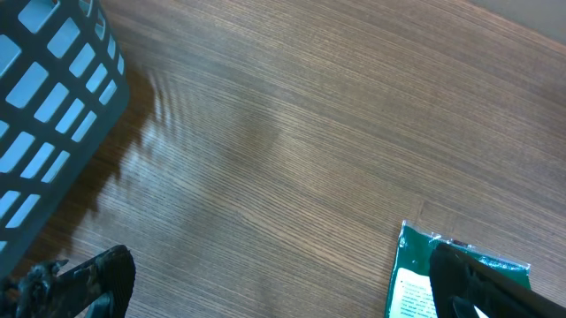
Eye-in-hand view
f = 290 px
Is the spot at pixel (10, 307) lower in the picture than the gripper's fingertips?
Yes.
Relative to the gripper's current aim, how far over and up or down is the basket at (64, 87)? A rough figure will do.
Left: 6 in, then up: 1 in.
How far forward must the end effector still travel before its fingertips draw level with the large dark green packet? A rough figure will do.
About 6 in.
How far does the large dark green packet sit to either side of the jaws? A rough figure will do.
Right: 5 in.
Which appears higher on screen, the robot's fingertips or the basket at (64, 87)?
The basket at (64, 87).
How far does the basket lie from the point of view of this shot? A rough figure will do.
About 7 in.
